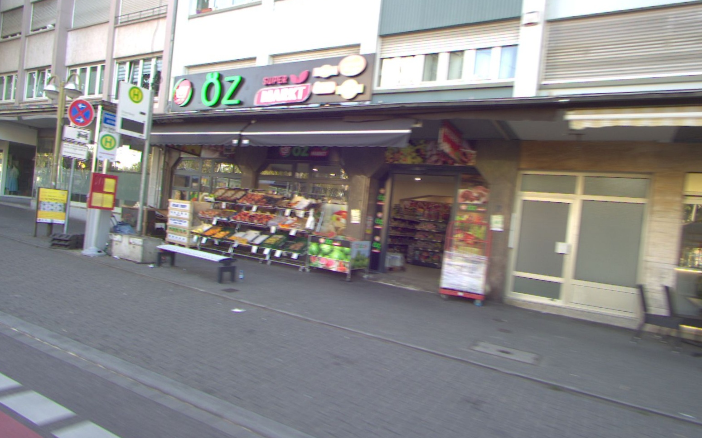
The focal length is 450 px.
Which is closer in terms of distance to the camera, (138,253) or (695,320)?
(695,320)

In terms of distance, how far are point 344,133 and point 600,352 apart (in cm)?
536

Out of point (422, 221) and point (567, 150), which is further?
point (422, 221)

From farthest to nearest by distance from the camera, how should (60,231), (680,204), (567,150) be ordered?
(60,231) > (567,150) > (680,204)

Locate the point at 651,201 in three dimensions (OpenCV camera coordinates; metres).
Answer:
(5.33, -0.30, 8.11)

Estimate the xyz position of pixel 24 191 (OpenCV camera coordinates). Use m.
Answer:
(-18.48, -1.51, 24.84)

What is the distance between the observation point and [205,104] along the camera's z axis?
10.9 meters

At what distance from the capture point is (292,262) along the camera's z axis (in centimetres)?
1159

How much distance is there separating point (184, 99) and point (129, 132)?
7.71ft

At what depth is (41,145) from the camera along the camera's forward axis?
2135cm

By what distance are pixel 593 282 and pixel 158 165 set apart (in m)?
12.8

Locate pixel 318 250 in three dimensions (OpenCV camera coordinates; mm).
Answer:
(-748, 698, 10203)

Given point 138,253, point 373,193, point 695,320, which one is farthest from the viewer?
point 373,193

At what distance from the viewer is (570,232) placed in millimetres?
8728

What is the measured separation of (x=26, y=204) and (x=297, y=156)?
16.7m

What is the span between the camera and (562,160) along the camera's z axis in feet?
28.6

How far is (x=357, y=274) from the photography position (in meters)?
10.6

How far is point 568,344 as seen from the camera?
6.45m

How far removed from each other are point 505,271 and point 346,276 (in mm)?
3585

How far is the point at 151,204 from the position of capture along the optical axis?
14.6 m

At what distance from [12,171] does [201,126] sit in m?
16.1

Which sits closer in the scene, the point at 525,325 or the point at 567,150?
the point at 525,325

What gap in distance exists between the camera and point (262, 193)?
503 inches
